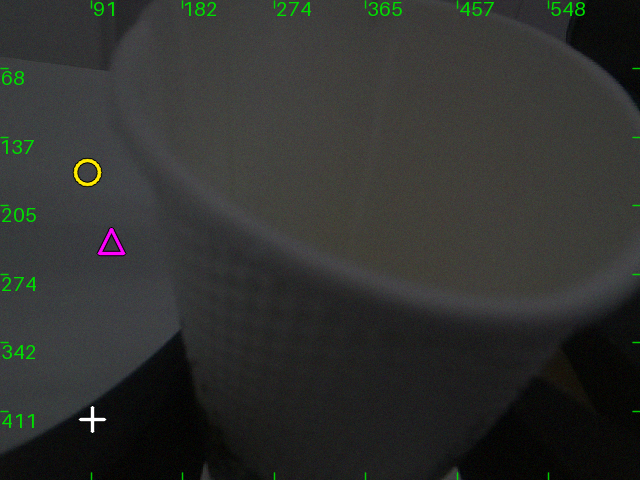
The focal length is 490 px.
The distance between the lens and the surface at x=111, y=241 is 28.9 cm.
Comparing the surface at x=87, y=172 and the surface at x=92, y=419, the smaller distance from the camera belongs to the surface at x=92, y=419.
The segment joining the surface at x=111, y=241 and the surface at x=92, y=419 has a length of 24.1 cm.
